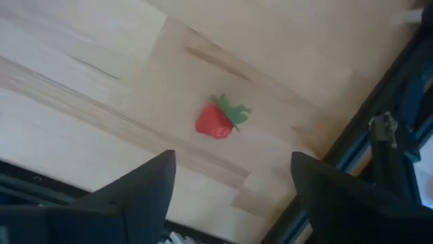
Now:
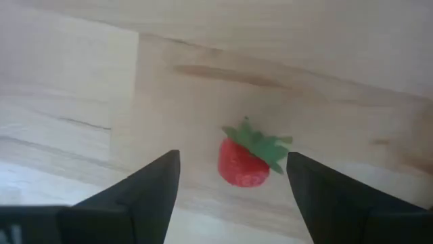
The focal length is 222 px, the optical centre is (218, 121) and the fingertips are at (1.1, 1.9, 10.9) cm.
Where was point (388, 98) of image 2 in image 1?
[302, 103]
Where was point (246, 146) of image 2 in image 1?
[223, 110]
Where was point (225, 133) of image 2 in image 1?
[210, 100]
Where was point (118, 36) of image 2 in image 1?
[150, 12]
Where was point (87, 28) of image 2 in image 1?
out of view
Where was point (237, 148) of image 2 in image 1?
[217, 110]
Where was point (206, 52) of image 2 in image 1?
[209, 44]
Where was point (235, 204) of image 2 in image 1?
[197, 154]
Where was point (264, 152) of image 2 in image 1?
[233, 116]
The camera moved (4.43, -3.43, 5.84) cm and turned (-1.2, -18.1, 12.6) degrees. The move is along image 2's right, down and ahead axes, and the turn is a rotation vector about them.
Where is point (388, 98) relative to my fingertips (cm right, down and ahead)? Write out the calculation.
Same point in image 1: (302, 103)
Lens distortion: small
Without the rotation = (302, 103) rotated by (1.2, 18.1, -12.6) degrees = (388, 64)
Disparity in y = 64 - 98 = -34 px
Pixels from centre = 64 - 121 = -57 px
Depth = (focal length * move down - pixels from centre * move ahead) / disparity = (222 * (-3.43) - (-57) * 5.84) / (-34) = (-761.46 - (-332.88)) / (-34) = -428.58 / (-34) = 12.6 cm
Right of the camera: about 9.8 cm
Down from the camera: about -1.3 cm
Offset = (right, down, depth) - fingertips = (9.8, -1.3, 12.6) - (1.1, 1.9, 10.9) = (8.7, -3.2, 1.7) cm
Between the fingers? no
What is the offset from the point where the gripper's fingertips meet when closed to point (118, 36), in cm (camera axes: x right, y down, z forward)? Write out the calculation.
Same point in image 1: (150, 12)
Lens distortion: small
Without the rotation = (150, 12) rotated by (1.2, 18.1, -12.6) degrees = (200, 22)
Disparity in x = 200 - 118 = 82 px
Pixels from centre = 200 - 218 = -18 px
Depth = (focal length * move right - pixels from centre * move ahead) / disparity = (222 * 4.43 - (-18) * 5.84) / 82 = (983.46 - (-105.12)) / 82 = 1088.58 / 82 = 13.3 cm
Right of the camera: about -6.1 cm
Down from the camera: about -5.2 cm
Offset = (right, down, depth) - fingertips = (-6.1, -5.2, 13.3) - (1.1, 1.9, 10.9) = (-7.2, -7.1, 2.4) cm
Between the fingers? no
